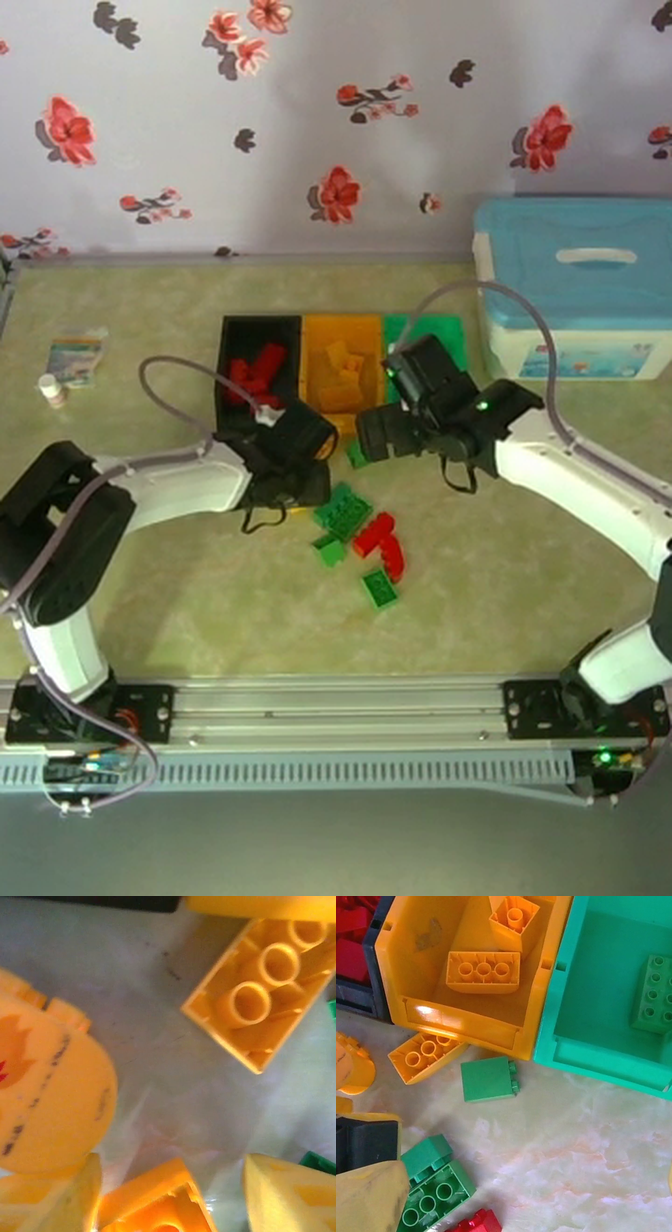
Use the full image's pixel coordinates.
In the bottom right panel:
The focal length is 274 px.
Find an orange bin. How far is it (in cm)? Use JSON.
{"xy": [460, 1023], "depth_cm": 21.5}
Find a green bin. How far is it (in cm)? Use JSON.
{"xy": [608, 1060], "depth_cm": 20.5}
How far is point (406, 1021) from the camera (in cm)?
22.1
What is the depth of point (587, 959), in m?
0.261
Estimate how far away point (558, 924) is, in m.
0.185
